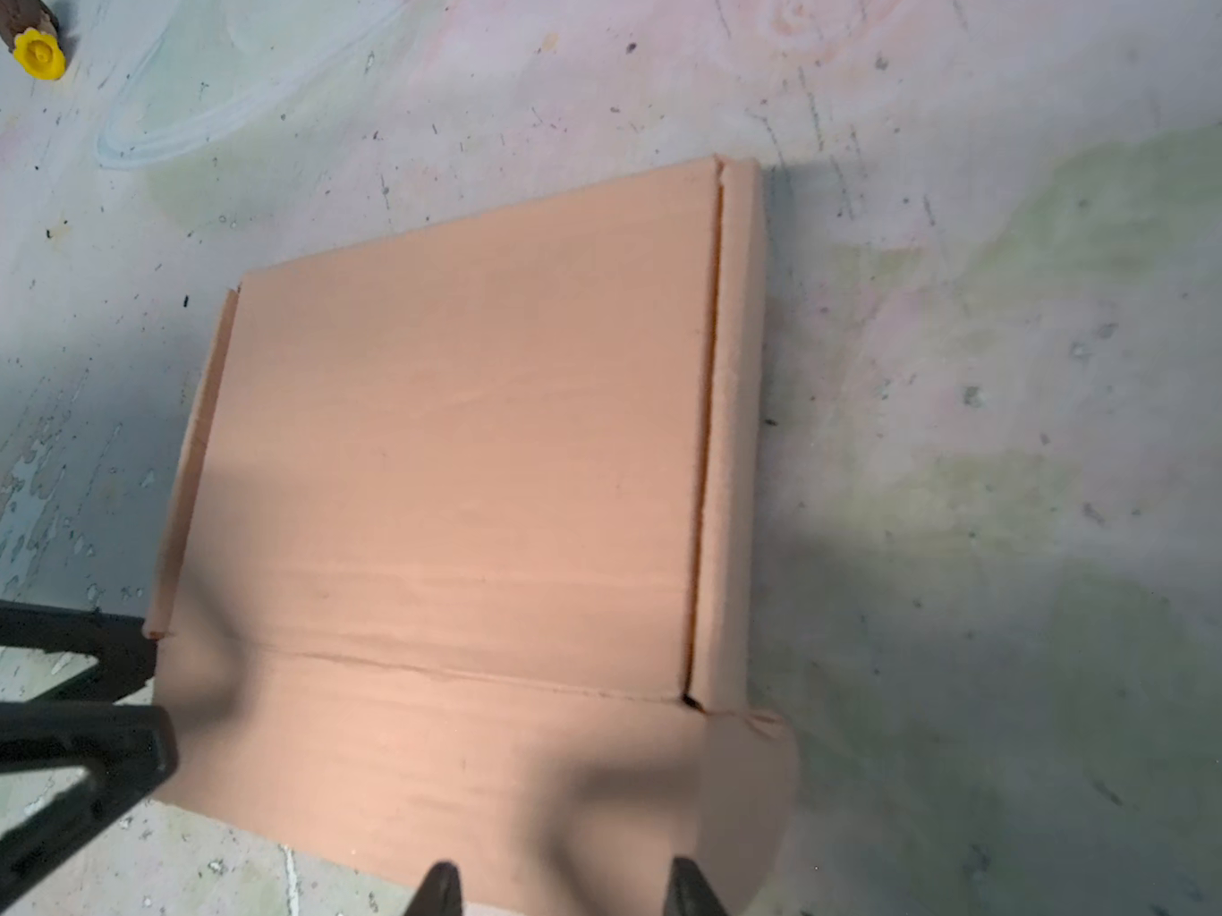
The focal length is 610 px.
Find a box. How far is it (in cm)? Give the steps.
Location: (452, 590)
Endpoints: (443, 225), (484, 900)
Size in pixels = sqrt((484 - 443)^2 + (900 - 225)^2) = 676 px
Real size ≈ 14.3 cm
Depth = focal length * real size / size in pixels = 610 * 14.3 / 676 = 12.9 cm
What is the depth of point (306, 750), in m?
0.137
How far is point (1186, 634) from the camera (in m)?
0.111
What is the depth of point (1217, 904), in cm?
10.3
